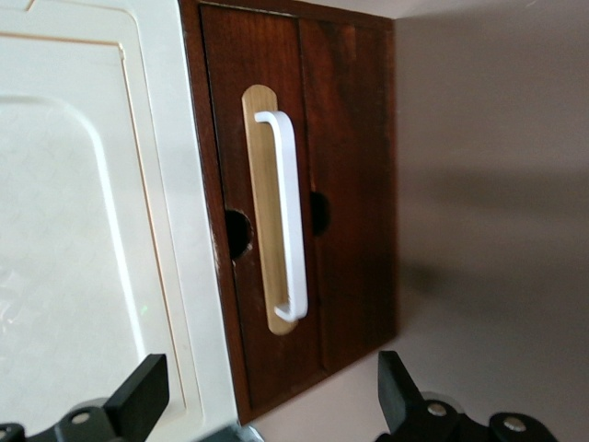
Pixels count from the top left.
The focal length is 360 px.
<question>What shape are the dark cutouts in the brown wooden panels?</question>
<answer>They are rounded, like circles or ovals.</answer>
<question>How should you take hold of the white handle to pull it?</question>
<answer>Close your fingers around its long middle bar, then pull gently straight out.</answer>
<question>How much do I need to move up or down, in my own frame, to center the gripper on the handle at pixel (282, 215), in cm? No need to be exact.</question>
<answer>Up: 4 centimetres.</answer>
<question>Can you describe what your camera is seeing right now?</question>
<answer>A dark brown wooden unit with two panels stands beside a white panelled surface, with a white handle on a light wooden strip fixed to one panel and my black gripper fingers at the bottom of the view.</answer>
<question>How much reach is still needed along the approach axis to get level with the handle at pixel (282, 215), in cm? No need to be exact.</question>
<answer>11 centimetres.</answer>
